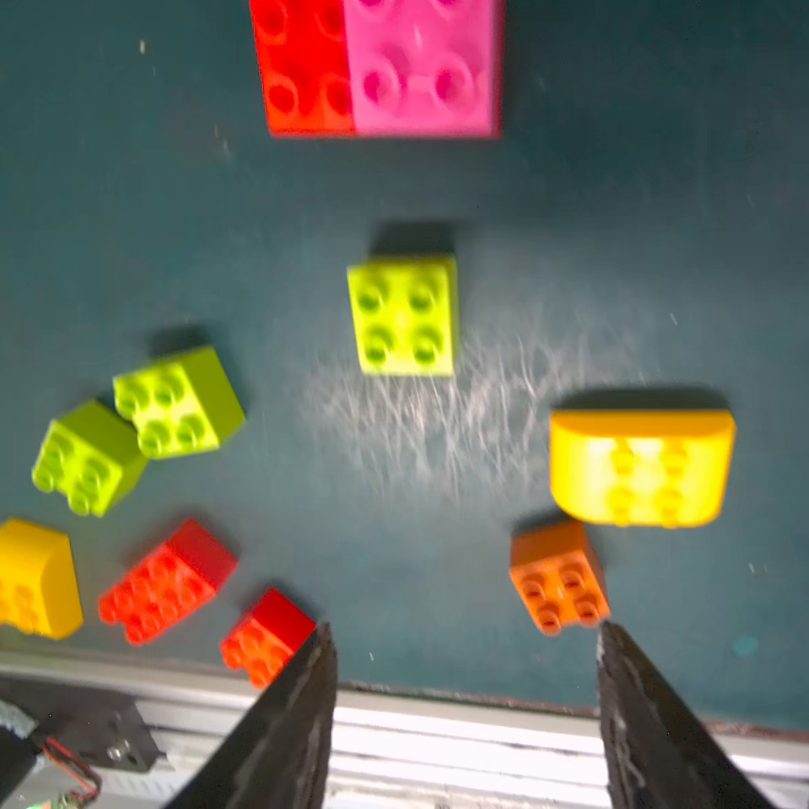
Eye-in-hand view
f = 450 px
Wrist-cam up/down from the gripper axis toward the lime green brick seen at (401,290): up
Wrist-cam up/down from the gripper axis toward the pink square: up
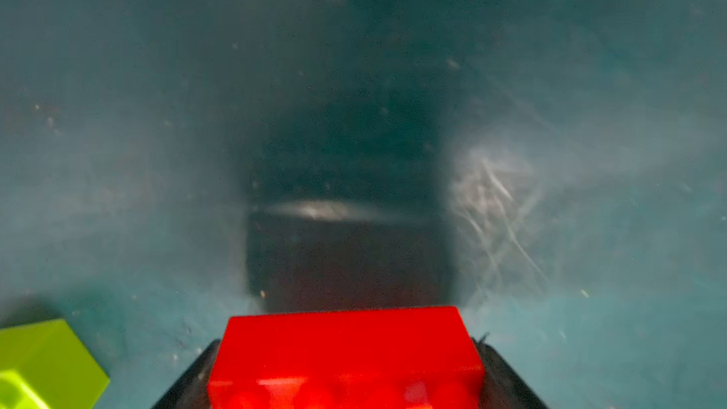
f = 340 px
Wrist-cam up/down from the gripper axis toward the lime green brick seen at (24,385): down
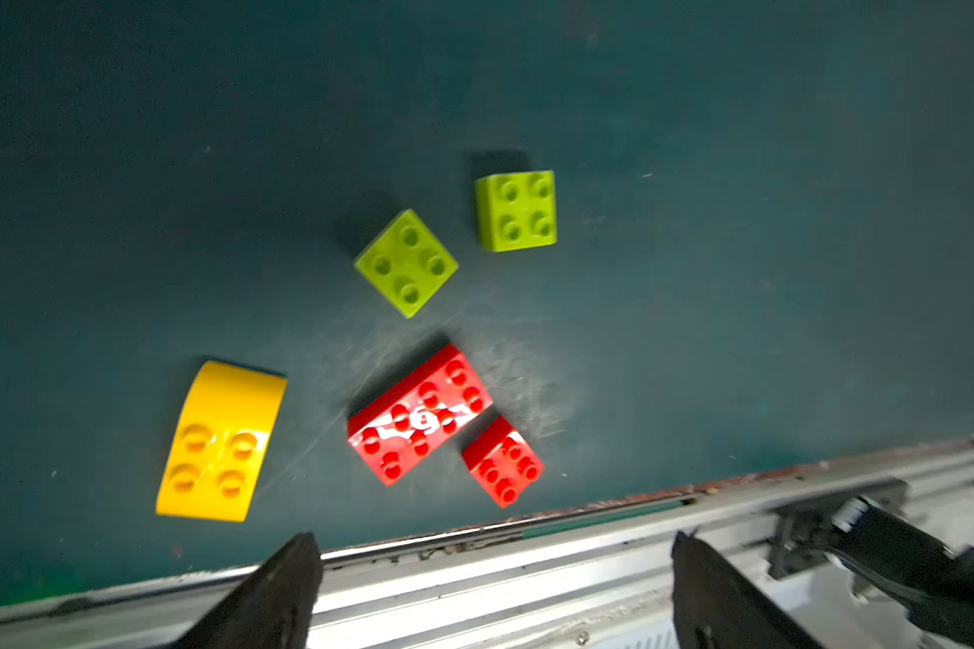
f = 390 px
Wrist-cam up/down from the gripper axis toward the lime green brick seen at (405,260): up
